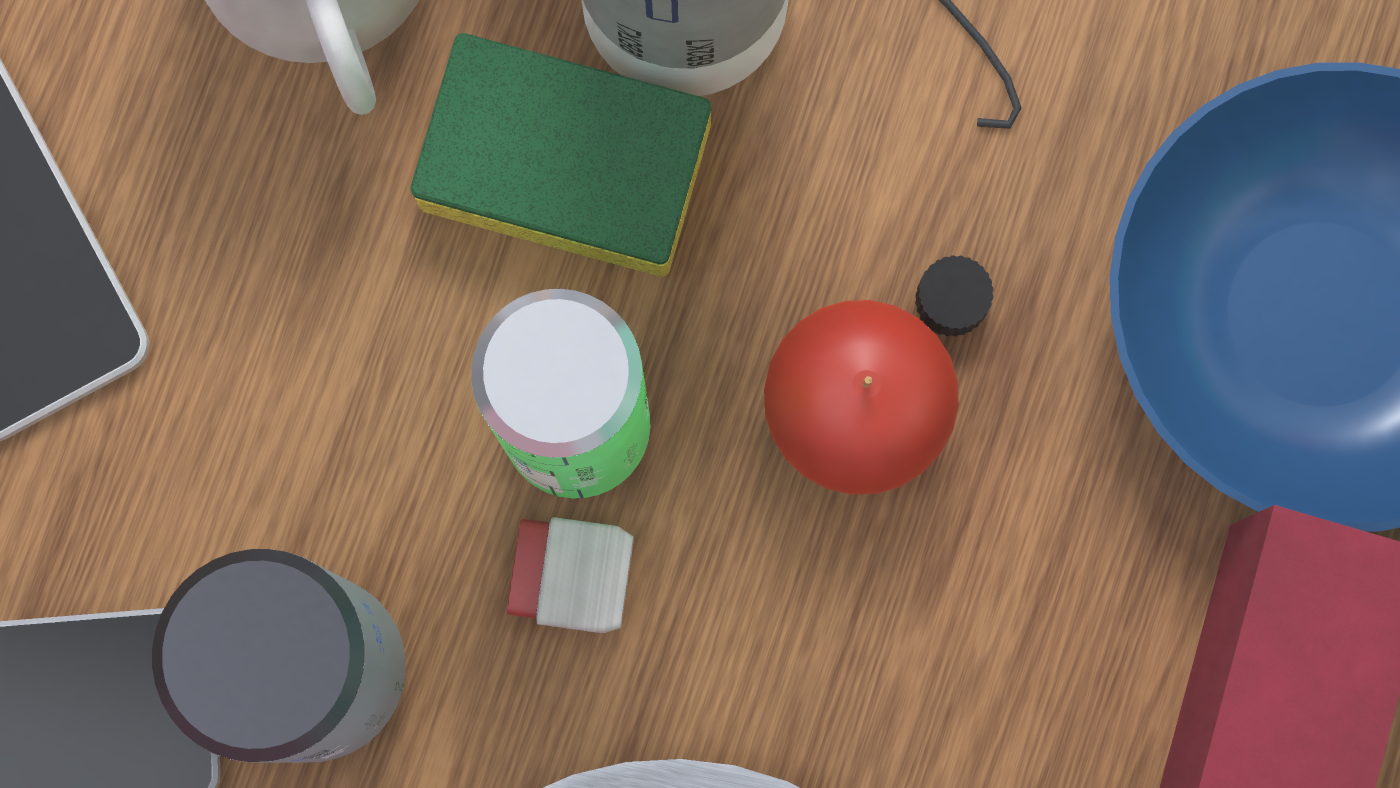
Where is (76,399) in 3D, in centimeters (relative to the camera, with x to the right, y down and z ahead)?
(-22.4, 0.2, 93.6)

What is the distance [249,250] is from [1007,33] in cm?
28.8

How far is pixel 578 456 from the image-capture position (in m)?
0.810

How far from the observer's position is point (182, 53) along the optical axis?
95.7 cm

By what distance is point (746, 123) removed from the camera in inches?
37.54

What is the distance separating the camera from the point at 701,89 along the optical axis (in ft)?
3.104

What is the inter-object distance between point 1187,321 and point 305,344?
1.042ft

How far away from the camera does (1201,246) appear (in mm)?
939

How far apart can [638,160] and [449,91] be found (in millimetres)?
72

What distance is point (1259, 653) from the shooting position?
853 millimetres

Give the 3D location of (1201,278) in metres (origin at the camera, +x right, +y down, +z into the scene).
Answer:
(0.181, -0.042, 0.940)

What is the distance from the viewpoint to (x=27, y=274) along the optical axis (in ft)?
3.076

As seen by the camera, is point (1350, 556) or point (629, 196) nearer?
point (1350, 556)

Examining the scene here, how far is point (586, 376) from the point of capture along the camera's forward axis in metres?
0.805

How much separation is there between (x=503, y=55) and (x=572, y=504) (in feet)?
0.531
